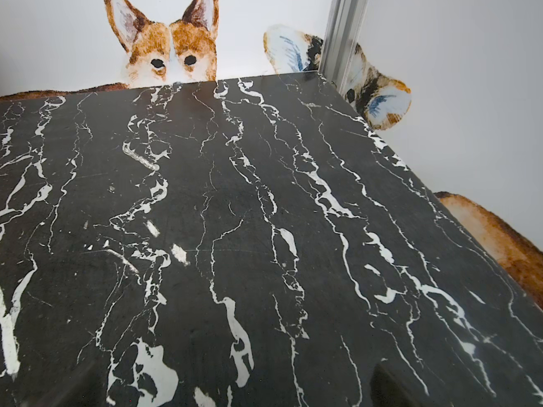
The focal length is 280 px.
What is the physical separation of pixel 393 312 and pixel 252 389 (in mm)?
104

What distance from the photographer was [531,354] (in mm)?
187

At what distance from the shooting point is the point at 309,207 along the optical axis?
0.816ft

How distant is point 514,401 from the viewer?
0.168 m

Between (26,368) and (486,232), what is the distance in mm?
383

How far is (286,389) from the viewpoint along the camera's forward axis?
0.154 meters

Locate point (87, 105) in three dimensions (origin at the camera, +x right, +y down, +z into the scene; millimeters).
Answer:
(-233, -116, 329)

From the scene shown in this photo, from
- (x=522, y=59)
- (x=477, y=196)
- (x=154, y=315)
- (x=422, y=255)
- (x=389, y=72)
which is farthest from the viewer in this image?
(x=389, y=72)

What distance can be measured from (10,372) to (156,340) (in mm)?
84

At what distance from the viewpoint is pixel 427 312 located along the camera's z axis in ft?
0.643

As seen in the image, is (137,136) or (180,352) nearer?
(180,352)

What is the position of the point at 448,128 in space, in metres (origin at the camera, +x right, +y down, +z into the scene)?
(0.183, -0.073, 0.324)

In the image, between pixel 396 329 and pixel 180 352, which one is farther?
pixel 396 329

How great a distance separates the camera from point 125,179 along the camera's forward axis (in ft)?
0.820

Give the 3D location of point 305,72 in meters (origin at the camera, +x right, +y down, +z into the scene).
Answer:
(0.047, -0.180, 0.432)

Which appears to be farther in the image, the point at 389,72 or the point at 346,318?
the point at 389,72

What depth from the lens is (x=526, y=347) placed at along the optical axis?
189mm

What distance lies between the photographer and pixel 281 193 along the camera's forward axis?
0.257m

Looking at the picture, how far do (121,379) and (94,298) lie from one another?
5.6 centimetres

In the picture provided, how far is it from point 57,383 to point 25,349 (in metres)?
0.032

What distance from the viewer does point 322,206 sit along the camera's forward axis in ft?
0.824

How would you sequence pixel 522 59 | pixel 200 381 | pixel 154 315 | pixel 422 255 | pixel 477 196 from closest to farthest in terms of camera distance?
1. pixel 200 381
2. pixel 154 315
3. pixel 422 255
4. pixel 522 59
5. pixel 477 196

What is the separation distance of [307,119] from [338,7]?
187 millimetres
